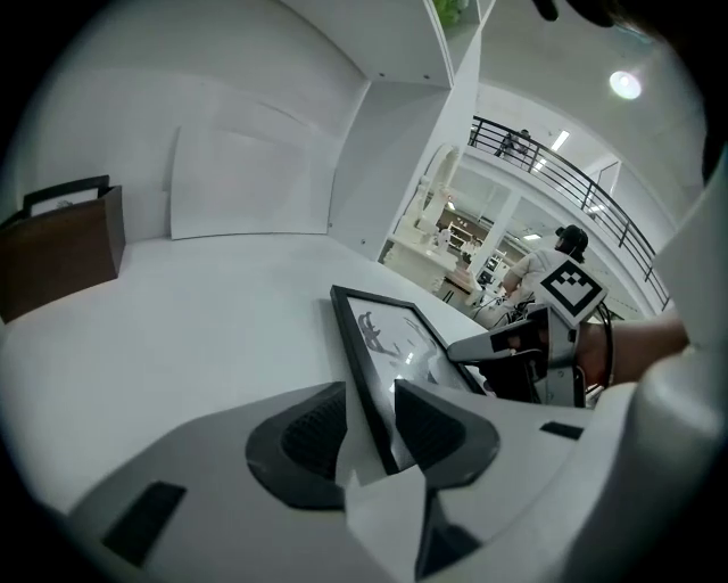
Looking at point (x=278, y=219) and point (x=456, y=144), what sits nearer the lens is point (x=278, y=219).
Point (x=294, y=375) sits 13 centimeters from the camera.
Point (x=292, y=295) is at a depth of 22 centimeters.
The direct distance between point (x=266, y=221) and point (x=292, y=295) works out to 24 centimeters.
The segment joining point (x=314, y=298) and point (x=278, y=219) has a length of 26 centimeters.
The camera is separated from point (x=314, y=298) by 23 centimeters.
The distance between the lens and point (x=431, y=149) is 84 centimeters.
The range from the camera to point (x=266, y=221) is 34 centimeters.
